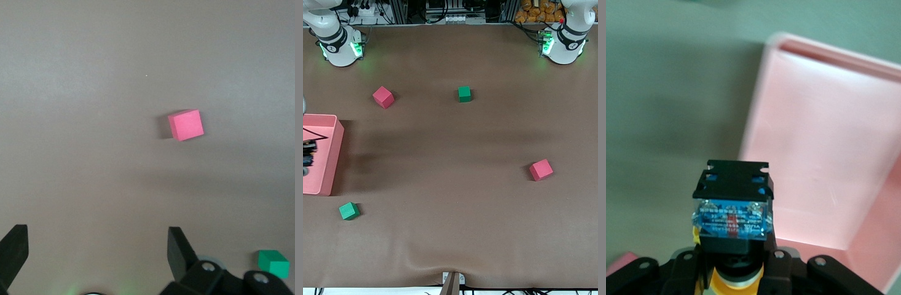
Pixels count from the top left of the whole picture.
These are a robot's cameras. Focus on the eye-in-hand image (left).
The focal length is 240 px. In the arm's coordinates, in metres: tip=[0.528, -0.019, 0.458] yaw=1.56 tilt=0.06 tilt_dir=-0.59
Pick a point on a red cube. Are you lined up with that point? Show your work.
Red cube: at (185, 124)
Spot straight below the gripper: (115, 148)
Offset right in the picture ≈ 0.165 m
Offset up in the picture ≈ 0.063 m
Picture right, in the arm's axes = (cos(yaw), sin(yaw)) = (cos(1.56), sin(1.56)) = (0.011, 1.000)
Picture up, in the arm's axes = (-sin(yaw), cos(yaw)) = (-1.000, 0.011)
Move = offset right * picture right + offset up * picture up = 0.165 * (0.011, 1.000) + 0.063 * (-1.000, 0.011) = (-0.061, 0.166) m
New position = tip + move = (0.528, -0.019) + (-0.061, 0.166) = (0.467, 0.147) m
Distance to move = sqrt((-0.061)^2 + 0.166^2) = 0.177 m
Lined up (within 0.02 m)? 0.177 >= 0.02, so no
